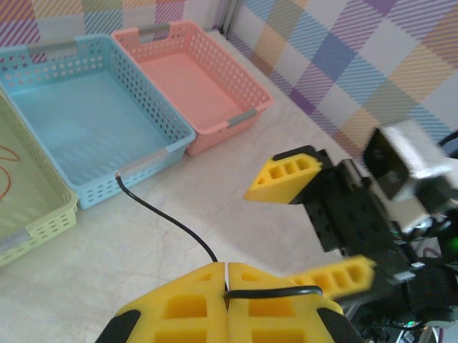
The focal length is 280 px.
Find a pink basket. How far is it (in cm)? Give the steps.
Pixel: (210, 89)
Edges: (163, 23), (235, 134)
Size in the image = sqrt((235 - 163)^2 + (134 - 23)^2) = 132 px
Real size ≈ 29.3 cm
Distance = focal length * real size / size in the image = 280 * 29.3 / 132 = 62.2 cm
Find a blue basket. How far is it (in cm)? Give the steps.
Pixel: (96, 114)
Edges: (53, 42), (144, 179)
Size in the image = sqrt((144 - 53)^2 + (179 - 42)^2) = 164 px
Real size ≈ 28.9 cm
Distance = focal length * real size / size in the image = 280 * 28.9 / 164 = 49.3 cm
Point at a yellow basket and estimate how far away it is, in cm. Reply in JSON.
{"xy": [39, 204], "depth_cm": 40.9}
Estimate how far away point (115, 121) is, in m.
0.530
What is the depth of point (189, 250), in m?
0.443
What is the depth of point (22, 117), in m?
0.386
